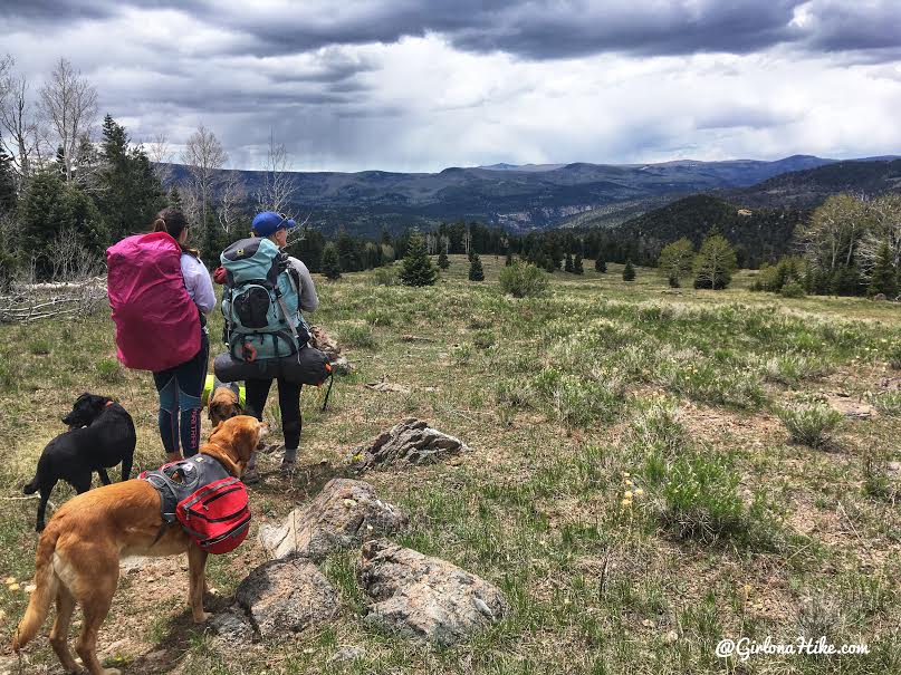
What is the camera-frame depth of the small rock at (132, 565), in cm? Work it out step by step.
Edges: (120, 565), (147, 561)
True size across the view ≈ 22.0 cm
Size in pixels = √((147 - 120)² + (565 - 561)²) = 27 px
Focal length ≈ 540 px
Distance from the camera = focal length × true size / size in pixels = 540 × 22.0 / 27 = 440.0 cm
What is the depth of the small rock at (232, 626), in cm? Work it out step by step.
Edges: (211, 626), (252, 626)
True size across the view ≈ 26.1 cm
Size in pixels = 252 - 211 = 41 px
Distance from the camera = focal length × true size / size in pixels = 540 × 26.1 / 41 = 343.8 cm
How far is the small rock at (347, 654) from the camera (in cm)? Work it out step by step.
Edges: (331, 655), (365, 653)
True size across the view ≈ 19.4 cm
Size in pixels = √((365 - 331)² + (655 - 653)²) = 34 px
Distance from the camera = focal length × true size / size in pixels = 540 × 19.4 / 34 = 308.1 cm
